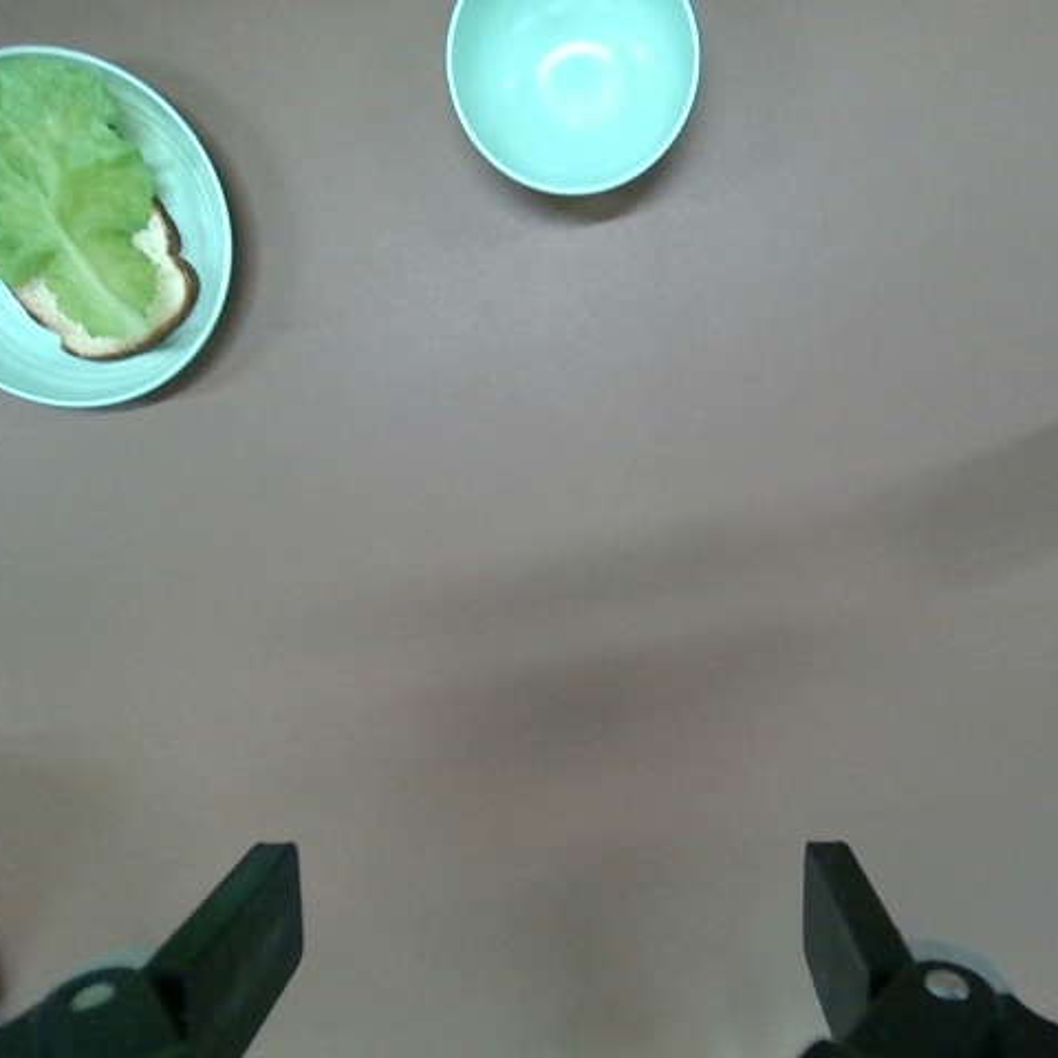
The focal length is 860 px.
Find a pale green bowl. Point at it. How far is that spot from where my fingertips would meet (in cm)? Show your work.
Where the fingertips would meet: pixel (555, 861), depth ≈ 16.4 cm
Pale green bowl: pixel (569, 89), depth ≈ 49.0 cm
Forward = object depth - fingertip depth = 49.0 - 16.4 = 32.6 cm
Right of the fingertips ≈ -1.2 cm
Down from the fingertips ≈ -32.1 cm
Straight-line distance = √(forward² + right² + down²) = √(32.6² + (-1.2)² + (-32.1)²) = 45.8 cm
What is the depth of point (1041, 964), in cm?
61.1
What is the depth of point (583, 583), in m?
0.55
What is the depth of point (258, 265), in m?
0.51
